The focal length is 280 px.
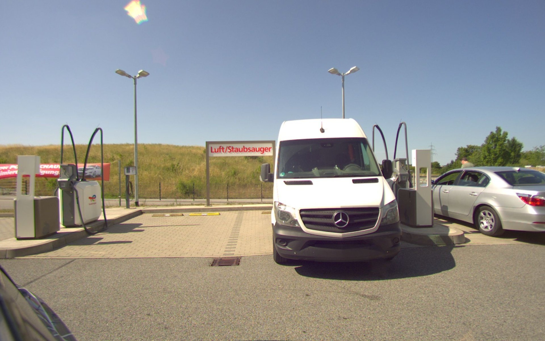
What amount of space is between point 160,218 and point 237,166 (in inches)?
1321

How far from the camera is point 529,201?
522cm

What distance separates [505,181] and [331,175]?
4.25 m

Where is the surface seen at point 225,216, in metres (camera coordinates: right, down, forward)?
(-1.42, 1.52, 9.37)

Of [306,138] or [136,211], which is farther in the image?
[136,211]

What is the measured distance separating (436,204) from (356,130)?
242 centimetres

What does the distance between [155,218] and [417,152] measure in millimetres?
7749

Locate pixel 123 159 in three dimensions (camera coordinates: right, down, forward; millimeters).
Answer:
(-19748, -1293, 38590)

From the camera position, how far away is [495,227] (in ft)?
19.4

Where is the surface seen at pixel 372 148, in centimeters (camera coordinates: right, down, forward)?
(192, -37, 523)

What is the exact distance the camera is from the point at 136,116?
1096cm

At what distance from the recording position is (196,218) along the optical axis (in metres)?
9.06

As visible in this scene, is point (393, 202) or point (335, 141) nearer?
point (393, 202)

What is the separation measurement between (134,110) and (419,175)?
32.4ft

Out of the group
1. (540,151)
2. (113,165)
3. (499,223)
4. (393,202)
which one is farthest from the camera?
(540,151)

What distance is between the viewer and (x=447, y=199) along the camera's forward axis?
289 inches

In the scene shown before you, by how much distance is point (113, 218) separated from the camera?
861cm

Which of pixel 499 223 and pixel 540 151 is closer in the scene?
pixel 499 223

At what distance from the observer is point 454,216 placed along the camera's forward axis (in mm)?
7243

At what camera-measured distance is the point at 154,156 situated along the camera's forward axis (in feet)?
140

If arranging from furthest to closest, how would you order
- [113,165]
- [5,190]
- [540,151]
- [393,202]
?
[540,151] > [113,165] > [5,190] > [393,202]

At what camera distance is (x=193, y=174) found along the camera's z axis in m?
35.3

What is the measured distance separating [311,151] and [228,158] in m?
5.66
